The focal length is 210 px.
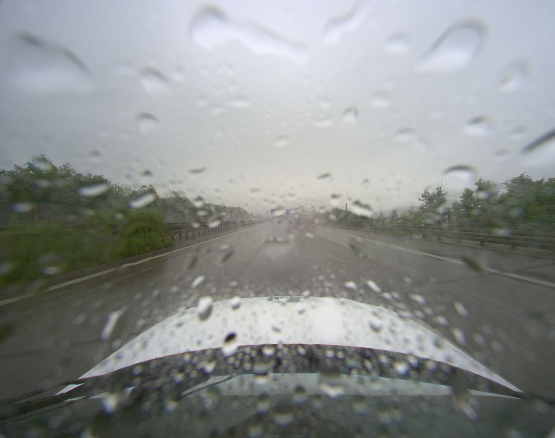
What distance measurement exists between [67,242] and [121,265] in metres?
1.80

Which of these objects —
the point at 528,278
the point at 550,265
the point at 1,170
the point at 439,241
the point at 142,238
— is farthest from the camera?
the point at 1,170

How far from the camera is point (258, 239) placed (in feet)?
198

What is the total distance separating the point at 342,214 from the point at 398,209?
22.4m

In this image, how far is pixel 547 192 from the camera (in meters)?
11.6

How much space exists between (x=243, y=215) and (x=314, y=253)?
3362cm

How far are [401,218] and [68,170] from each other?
50.9m

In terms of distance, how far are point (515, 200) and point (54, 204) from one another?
151ft

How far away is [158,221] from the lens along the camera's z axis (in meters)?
12.0

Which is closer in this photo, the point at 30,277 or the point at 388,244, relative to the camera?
the point at 30,277

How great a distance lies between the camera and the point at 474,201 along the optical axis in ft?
65.1

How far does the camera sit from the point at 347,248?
10.4m

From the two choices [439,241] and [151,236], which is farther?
[439,241]

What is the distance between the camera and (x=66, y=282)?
619 centimetres

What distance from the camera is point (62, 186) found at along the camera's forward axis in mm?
27072

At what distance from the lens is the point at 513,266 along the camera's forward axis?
617 cm

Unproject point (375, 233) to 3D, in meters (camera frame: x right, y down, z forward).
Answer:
(9.03, 1.45, 19.88)

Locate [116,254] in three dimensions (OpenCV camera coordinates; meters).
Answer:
(-6.43, 1.41, 8.10)

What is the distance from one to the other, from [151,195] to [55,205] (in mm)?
23998

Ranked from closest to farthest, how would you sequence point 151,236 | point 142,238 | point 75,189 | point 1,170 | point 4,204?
1. point 142,238
2. point 151,236
3. point 4,204
4. point 1,170
5. point 75,189

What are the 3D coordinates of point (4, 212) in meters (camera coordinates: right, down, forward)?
(-27.76, -0.47, 20.80)

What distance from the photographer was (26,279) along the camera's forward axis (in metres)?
5.19

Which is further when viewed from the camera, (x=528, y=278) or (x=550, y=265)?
(x=550, y=265)
